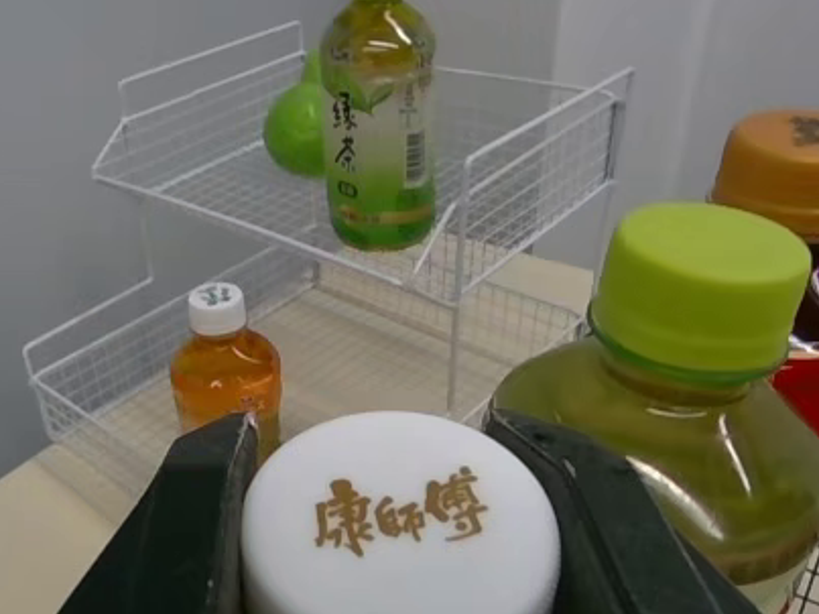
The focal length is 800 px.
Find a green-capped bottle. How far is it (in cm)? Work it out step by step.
Location: (374, 53)
Endpoints: (326, 96), (429, 96)
Size in the image = 429 - 326 = 103 px
True size ≈ 5.2 cm
Depth = focal length × true size / size in the image = 800 × 5.2 / 103 = 40.4 cm
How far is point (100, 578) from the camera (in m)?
0.067
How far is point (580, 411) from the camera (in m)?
0.133
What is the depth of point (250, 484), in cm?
8.2
